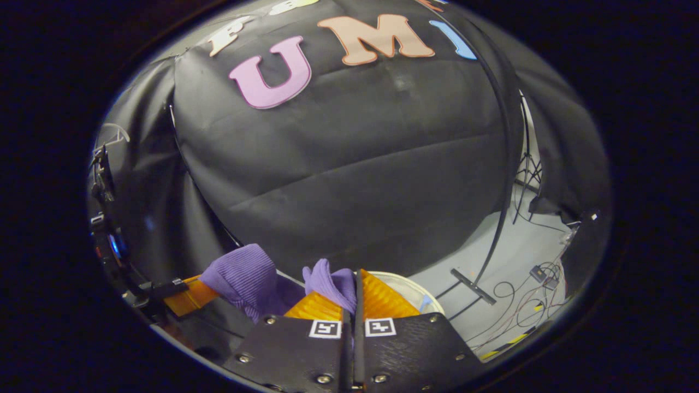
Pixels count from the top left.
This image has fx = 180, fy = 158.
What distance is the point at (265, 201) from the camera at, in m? Roughly 0.567 metres
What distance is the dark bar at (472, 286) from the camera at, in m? Roughly 0.584 metres
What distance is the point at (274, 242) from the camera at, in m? Roughly 0.635 metres
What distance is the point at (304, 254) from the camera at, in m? Roughly 0.662 metres
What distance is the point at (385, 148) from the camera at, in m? Roughly 0.507 metres
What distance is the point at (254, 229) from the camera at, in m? Roughly 0.610 metres
